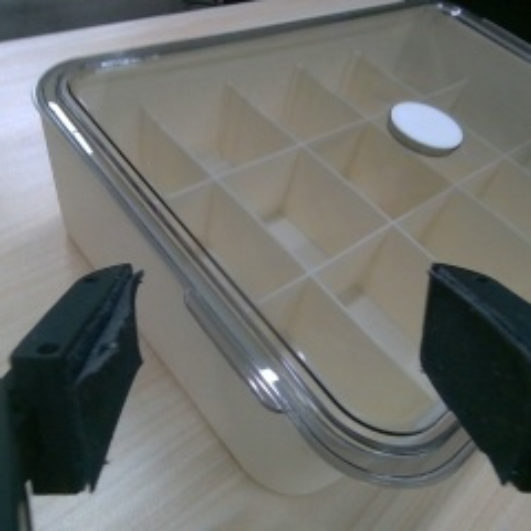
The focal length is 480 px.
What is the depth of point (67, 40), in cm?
35.8
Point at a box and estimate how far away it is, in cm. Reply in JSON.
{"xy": [286, 454], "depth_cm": 14.9}
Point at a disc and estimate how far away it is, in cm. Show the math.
Location: (425, 127)
Endpoints: (390, 111), (459, 146)
Size in pixels = √((459 - 390)² + (146 - 111)²) = 77 px
Physical size ≈ 3.5 cm
Depth = focal length × physical size / size in pixels = 480 × 3.5 / 77 = 21.8 cm
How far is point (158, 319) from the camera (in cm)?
18.5
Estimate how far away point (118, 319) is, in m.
0.089
